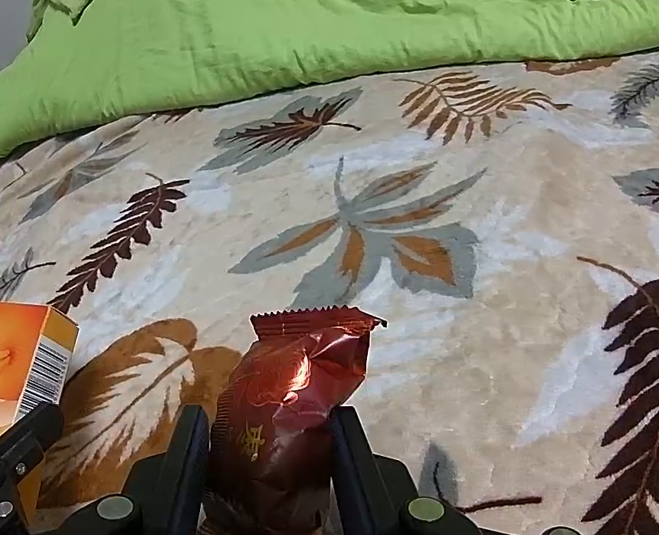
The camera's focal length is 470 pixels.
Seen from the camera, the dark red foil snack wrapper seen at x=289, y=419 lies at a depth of 10.9 cm.
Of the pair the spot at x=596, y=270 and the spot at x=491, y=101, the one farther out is the spot at x=491, y=101.
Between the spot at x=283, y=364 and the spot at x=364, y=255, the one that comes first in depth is the spot at x=283, y=364.
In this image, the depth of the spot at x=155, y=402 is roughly 22.9 cm.
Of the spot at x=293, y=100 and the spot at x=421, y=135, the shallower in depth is the spot at x=421, y=135.
